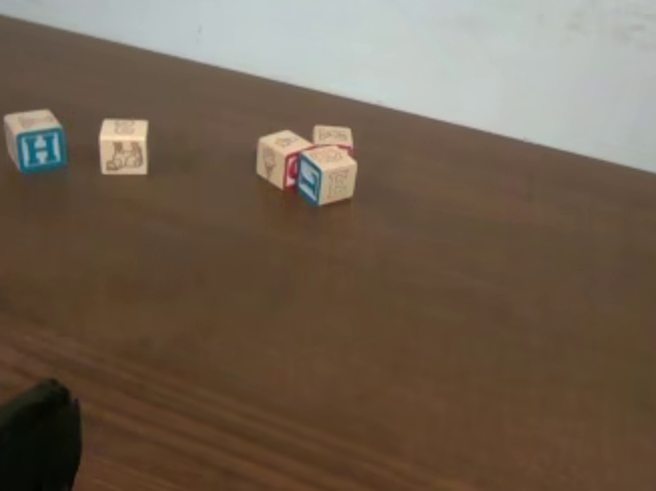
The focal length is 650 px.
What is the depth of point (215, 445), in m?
0.285
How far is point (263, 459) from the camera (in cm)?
28.3
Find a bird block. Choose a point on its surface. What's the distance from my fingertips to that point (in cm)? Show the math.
Where the fingertips would meet: at (388, 419), depth ~ 9.5 cm
Bird block: at (31, 129), depth ~ 43.9 cm
Forward = object depth - fingertip depth = 43.9 - 9.5 = 34.4 cm
Right of the fingertips ~ -24.3 cm
Down from the fingertips ~ -6.9 cm
Distance = sqrt(forward**2 + right**2 + down**2) = sqrt(34.4**2 + (-24.3)**2 + (-6.9)**2) = 42.7 cm
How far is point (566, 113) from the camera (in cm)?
60.4
